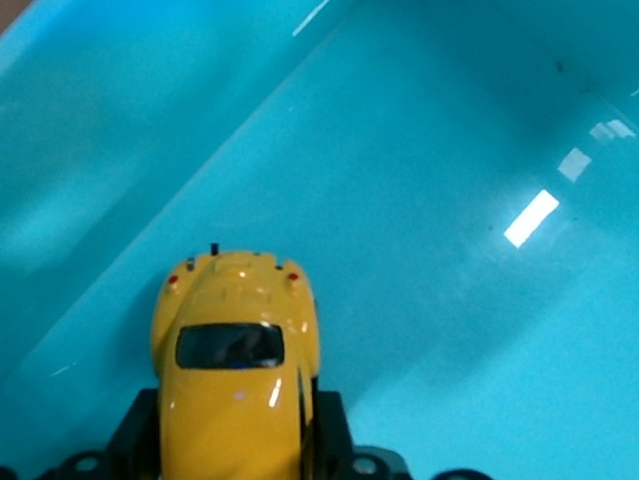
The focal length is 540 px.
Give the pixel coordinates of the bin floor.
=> x=455, y=280
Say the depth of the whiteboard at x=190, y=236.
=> Whiteboard not found.
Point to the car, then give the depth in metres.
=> x=233, y=405, 0.125 m
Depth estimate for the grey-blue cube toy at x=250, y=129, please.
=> No grey-blue cube toy in view.
